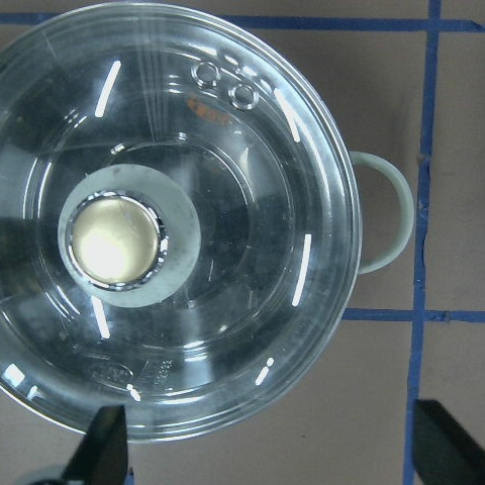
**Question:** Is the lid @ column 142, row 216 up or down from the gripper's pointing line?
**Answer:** Up.

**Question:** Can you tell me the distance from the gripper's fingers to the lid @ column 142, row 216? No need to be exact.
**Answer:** About 10 centimeters.

